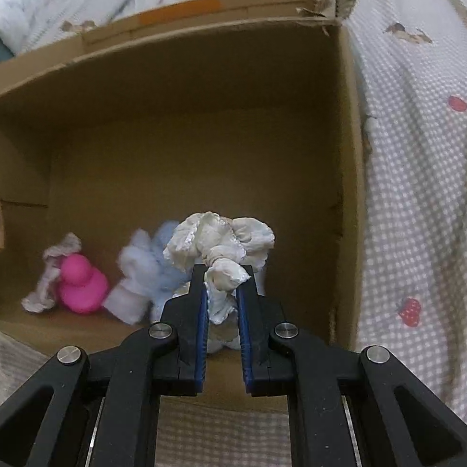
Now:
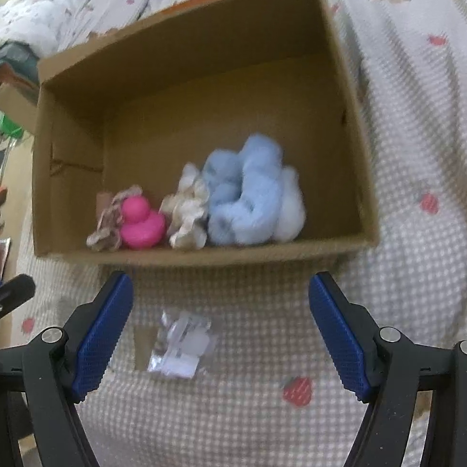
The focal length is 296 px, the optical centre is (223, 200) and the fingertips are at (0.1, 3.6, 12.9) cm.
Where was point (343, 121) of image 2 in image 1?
[335, 208]
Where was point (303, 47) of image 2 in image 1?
[302, 97]
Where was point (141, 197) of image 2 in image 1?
[81, 256]
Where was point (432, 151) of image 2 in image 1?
[427, 248]
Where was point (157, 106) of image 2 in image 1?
[113, 140]
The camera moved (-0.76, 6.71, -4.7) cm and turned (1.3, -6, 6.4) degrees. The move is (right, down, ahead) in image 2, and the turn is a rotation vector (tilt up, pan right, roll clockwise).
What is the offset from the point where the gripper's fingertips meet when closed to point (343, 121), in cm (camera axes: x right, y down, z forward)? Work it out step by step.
Match in image 1: (335, 208)
Lens distortion: too large to triangulate
Depth by eye ≈ 23.8 cm
Right of the camera ≈ 10.6 cm
Down from the camera ≈ -7.0 cm
From the fingertips = (right, down, depth) − fingertips = (10.6, -7.0, 23.8) − (0.1, 3.6, 12.9) = (10.5, -10.6, 10.9) cm
Between the fingers? no
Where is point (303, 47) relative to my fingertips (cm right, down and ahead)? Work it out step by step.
Match in image 1: (302, 97)
Lens distortion: too large to triangulate
Depth by eye ≈ 24.4 cm
Right of the camera ≈ 7.5 cm
Down from the camera ≈ -14.4 cm
From the fingertips = (right, down, depth) − fingertips = (7.5, -14.4, 24.4) − (0.1, 3.6, 12.9) = (7.4, -18.0, 11.5) cm
Between the fingers? no
